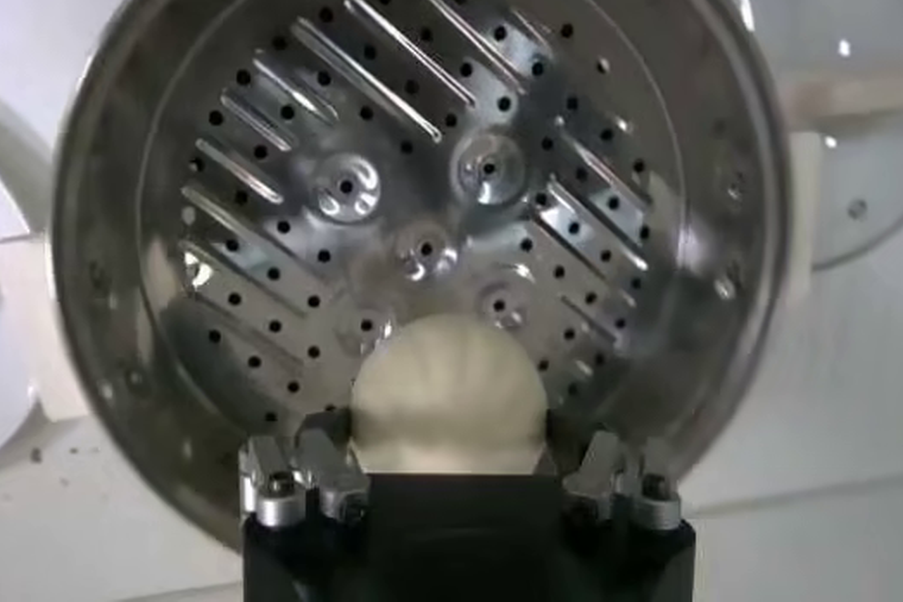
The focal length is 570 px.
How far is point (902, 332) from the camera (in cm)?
51.1
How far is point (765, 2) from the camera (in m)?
0.41
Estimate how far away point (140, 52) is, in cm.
20.4
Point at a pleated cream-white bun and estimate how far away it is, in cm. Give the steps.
Location: (448, 397)
Opposite edges: (353, 395), (544, 395)
Size in pixels = 544 - 353 = 191 px
True size ≈ 8.0 cm
Depth = focal length * true size / size in pixels = 570 * 8.0 / 191 = 23.9 cm
